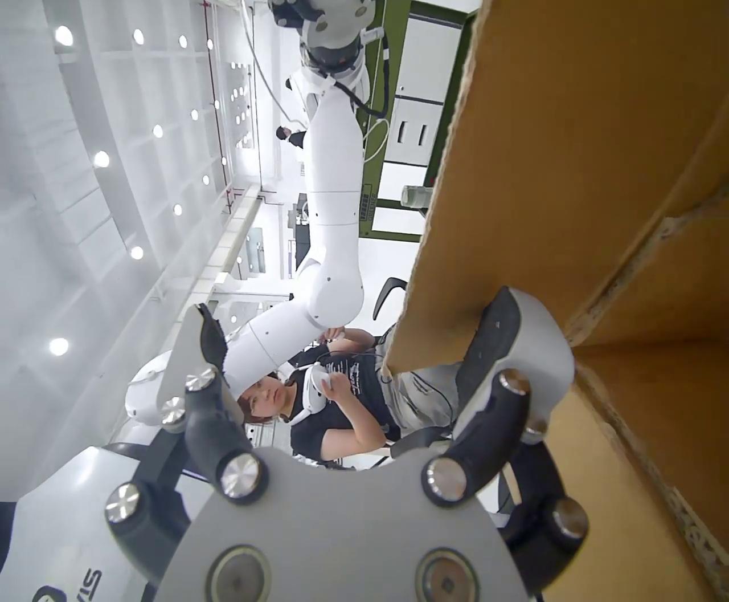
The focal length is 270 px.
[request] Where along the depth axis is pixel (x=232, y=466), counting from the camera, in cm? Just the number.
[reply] 5.5
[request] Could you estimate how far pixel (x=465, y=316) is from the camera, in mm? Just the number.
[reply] 125
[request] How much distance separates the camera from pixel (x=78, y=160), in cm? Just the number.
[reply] 329.9
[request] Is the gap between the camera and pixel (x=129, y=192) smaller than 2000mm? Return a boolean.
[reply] false
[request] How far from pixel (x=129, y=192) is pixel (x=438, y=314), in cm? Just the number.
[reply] 573.0
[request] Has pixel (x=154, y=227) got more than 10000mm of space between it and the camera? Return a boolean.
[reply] false
